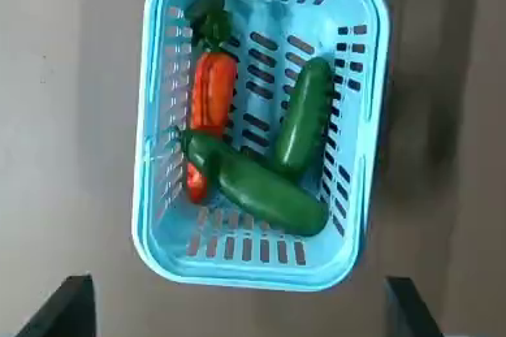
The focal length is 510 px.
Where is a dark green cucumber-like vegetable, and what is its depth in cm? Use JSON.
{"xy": [259, 191], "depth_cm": 49.9}
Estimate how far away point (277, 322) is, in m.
0.602
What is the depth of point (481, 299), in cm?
60.5
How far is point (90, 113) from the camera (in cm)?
56.4
